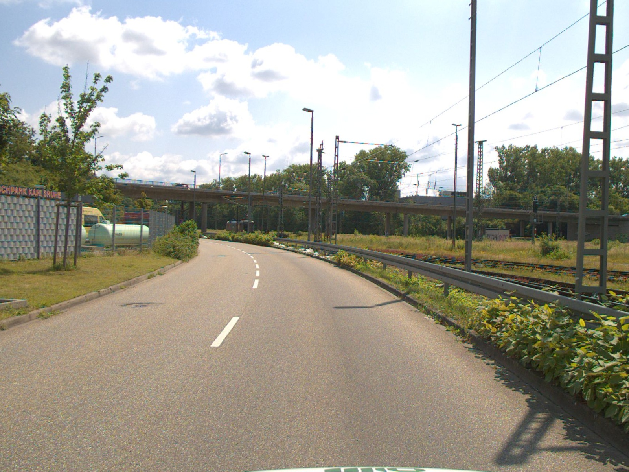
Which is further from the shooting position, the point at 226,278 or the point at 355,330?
the point at 226,278

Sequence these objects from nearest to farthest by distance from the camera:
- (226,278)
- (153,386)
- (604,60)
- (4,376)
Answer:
(153,386)
(4,376)
(604,60)
(226,278)

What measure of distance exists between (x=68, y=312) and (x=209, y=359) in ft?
17.8

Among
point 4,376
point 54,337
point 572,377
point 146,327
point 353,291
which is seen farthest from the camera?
point 353,291

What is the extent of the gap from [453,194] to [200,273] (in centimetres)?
4739

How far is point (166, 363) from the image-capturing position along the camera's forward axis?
7539mm

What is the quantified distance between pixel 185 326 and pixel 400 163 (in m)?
32.8

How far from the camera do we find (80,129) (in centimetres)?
1989

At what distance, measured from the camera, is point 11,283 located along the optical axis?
14.5 m

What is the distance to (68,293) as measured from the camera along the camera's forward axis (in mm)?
14231

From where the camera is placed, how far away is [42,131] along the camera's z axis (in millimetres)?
20014

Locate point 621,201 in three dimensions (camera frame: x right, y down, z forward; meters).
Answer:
(3.77, -0.40, 7.66)

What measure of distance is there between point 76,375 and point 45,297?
7.01 m

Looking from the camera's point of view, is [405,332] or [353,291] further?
[353,291]

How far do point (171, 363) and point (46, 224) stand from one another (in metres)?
17.8

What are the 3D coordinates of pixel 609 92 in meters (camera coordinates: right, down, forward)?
(3.99, -1.85, 8.41)

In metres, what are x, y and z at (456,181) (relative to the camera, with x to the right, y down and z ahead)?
(14.81, -5.35, 65.55)

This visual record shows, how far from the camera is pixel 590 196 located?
840 centimetres

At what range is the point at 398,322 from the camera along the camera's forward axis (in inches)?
424

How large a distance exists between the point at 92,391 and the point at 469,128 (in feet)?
49.4

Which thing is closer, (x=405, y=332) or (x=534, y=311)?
(x=534, y=311)

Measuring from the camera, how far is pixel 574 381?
543 centimetres

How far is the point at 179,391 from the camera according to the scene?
633 centimetres
